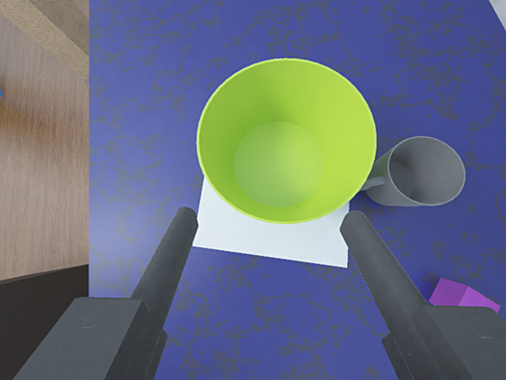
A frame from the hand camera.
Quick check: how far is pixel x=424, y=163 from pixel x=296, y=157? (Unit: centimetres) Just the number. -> 17.9
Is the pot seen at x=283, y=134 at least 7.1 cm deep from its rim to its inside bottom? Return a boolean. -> true
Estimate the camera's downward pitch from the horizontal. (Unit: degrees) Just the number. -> 79
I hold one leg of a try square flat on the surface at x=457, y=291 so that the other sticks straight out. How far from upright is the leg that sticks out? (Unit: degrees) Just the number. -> 90
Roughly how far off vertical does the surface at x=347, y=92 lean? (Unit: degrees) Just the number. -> 12
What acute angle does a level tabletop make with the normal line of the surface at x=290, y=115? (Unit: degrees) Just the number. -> 14
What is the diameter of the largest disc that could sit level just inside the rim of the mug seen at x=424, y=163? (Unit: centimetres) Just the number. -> 8.5
